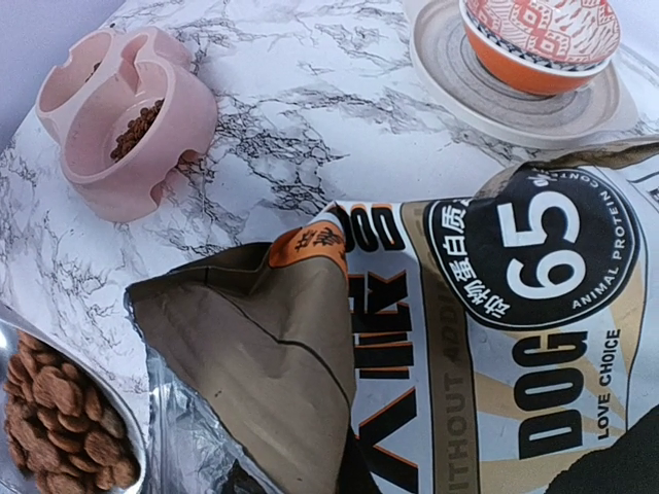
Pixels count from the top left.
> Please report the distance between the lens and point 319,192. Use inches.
Roughly 9.8 inches
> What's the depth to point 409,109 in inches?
Roughly 10.1 inches
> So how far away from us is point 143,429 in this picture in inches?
Roughly 8.8 inches
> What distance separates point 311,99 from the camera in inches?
Roughly 10.9 inches
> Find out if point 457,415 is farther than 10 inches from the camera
No
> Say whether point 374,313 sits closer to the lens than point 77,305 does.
Yes
